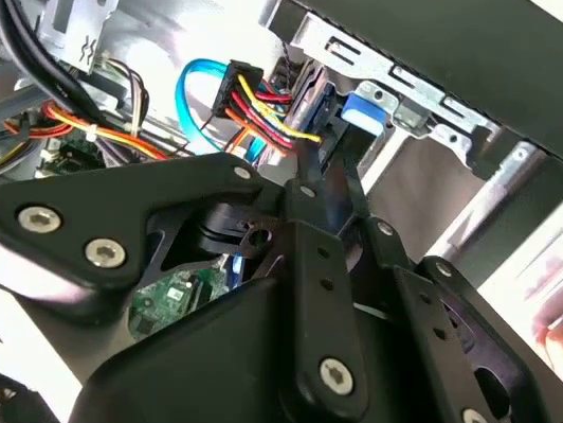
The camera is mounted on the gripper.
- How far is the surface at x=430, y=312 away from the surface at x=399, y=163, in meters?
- Close to 0.239 m.
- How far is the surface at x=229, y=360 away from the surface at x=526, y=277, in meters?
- Close to 0.401 m.
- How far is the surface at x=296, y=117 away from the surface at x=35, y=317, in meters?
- Close to 0.130 m.
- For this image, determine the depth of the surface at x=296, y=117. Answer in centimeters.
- Approximately 17.5 cm.
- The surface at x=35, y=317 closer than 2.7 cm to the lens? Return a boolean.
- False
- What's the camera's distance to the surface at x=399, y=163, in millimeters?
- The camera is 314 mm from the surface at x=399, y=163.
